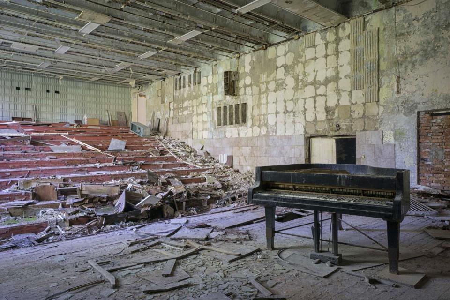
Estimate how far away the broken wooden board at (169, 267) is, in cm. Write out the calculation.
Endpoints: (173, 258), (165, 276)
True size ≈ 22.4 cm
Apparent size = √((173 - 165)² + (276 - 258)²) = 20 px
Focal length ≈ 310 px
Depth = focal length × true size / apparent size = 310 × 22.4 / 20 = 347.2 cm
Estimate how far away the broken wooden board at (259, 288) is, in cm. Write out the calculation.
Endpoints: (248, 279), (270, 296)
True size ≈ 27.0 cm
Apparent size = √((270 - 248)² + (296 - 279)²) = 28 px
Depth = focal length × true size / apparent size = 310 × 27.0 / 28 = 298.9 cm
